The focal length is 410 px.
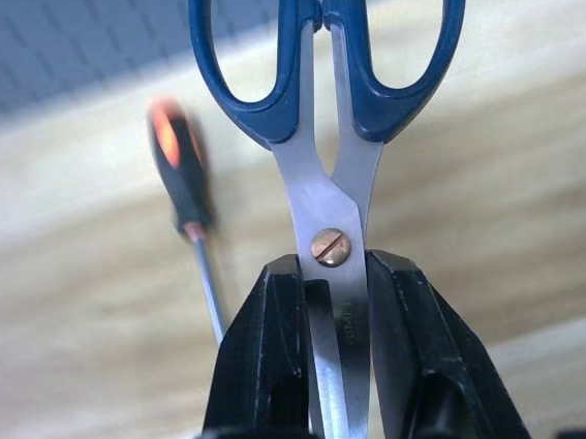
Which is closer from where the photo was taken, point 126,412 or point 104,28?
point 126,412

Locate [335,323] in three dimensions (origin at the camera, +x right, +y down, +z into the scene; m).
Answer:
(0.010, 0.025, 0.095)

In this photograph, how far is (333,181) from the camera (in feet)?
0.329

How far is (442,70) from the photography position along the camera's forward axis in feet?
0.313

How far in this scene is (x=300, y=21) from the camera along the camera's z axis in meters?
0.099

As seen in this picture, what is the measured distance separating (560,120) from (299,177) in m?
0.183

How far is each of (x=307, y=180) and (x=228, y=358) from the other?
0.048m

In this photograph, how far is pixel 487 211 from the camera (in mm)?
199

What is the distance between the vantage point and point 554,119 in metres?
0.213

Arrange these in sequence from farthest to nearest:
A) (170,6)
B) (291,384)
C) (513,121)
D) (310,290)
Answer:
(170,6) → (513,121) → (310,290) → (291,384)

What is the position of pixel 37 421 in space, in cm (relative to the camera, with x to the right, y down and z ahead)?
(-13.1, 10.4, 20.6)

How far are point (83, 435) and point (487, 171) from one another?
243mm

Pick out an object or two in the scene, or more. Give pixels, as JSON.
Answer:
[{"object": "scissors", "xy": [327, 136]}]

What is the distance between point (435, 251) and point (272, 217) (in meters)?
0.087

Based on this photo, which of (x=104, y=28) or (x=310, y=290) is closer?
(x=310, y=290)

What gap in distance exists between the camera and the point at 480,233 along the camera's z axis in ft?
0.641

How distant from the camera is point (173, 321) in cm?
21.2

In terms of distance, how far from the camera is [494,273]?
18.6 centimetres
